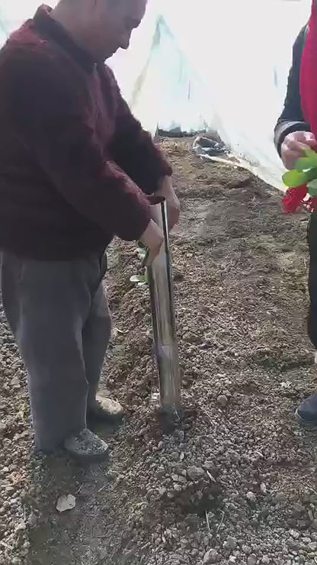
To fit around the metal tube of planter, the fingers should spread 0.07 m.
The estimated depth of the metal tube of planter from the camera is 3.03 m.
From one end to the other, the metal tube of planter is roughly 0.69 m.
